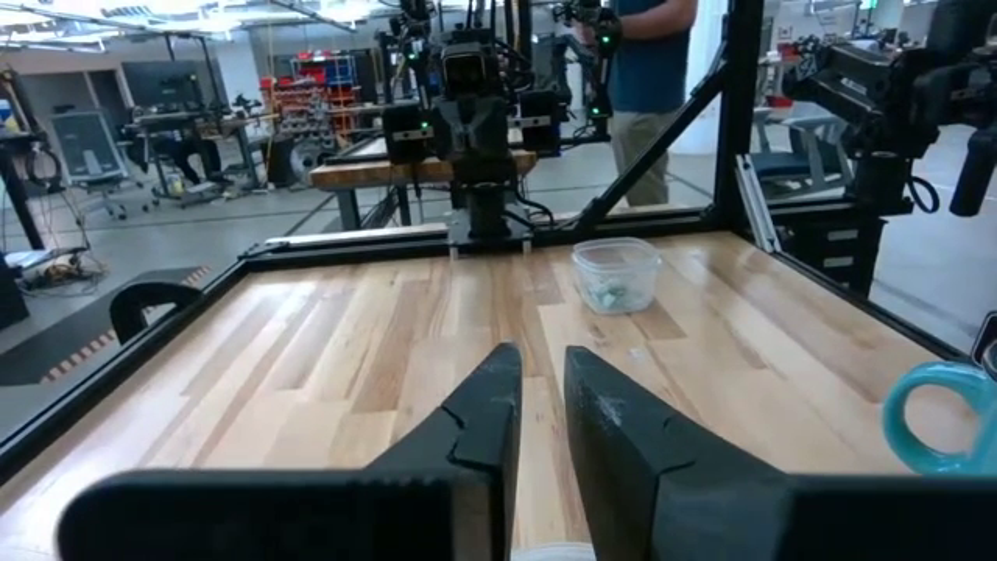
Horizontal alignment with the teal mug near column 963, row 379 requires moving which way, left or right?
right
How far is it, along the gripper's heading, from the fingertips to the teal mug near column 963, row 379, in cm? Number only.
12.6
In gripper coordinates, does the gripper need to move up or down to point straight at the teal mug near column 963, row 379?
down
